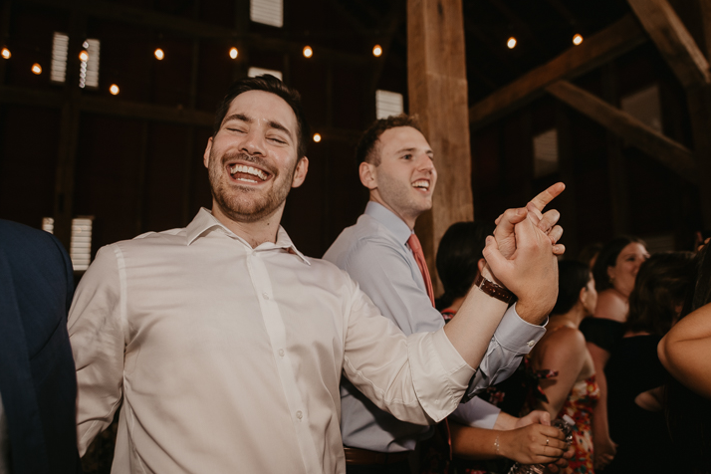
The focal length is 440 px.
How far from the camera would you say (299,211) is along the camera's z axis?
9011 millimetres

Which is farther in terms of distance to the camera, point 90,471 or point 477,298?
point 90,471

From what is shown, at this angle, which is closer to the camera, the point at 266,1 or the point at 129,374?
the point at 129,374

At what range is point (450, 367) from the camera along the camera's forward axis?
966 millimetres

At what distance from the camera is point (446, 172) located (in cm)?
214

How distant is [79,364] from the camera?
3.12 feet

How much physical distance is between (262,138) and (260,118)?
2.5 inches

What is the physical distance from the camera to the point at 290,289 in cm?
114

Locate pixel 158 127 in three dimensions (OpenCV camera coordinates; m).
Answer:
(-3.61, -2.00, 8.22)

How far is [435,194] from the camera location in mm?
2081

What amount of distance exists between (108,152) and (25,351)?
8.19m

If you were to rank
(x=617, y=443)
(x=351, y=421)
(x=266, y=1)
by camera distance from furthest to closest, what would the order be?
1. (x=266, y=1)
2. (x=617, y=443)
3. (x=351, y=421)

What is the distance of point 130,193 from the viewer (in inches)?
315

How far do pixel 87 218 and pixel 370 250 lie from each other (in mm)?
7593

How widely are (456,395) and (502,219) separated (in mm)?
414

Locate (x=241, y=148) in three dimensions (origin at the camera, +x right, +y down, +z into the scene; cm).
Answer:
(-32, -25, 125)

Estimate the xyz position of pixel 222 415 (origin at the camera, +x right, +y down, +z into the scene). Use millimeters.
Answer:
(-287, 386, 955)

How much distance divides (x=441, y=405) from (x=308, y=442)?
32 cm

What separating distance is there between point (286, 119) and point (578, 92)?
5739 mm

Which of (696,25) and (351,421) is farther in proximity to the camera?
(696,25)

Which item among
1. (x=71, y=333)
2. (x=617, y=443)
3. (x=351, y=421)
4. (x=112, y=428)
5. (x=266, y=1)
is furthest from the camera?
(x=266, y=1)

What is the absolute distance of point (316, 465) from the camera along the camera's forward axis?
100 centimetres

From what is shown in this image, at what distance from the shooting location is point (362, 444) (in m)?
1.31
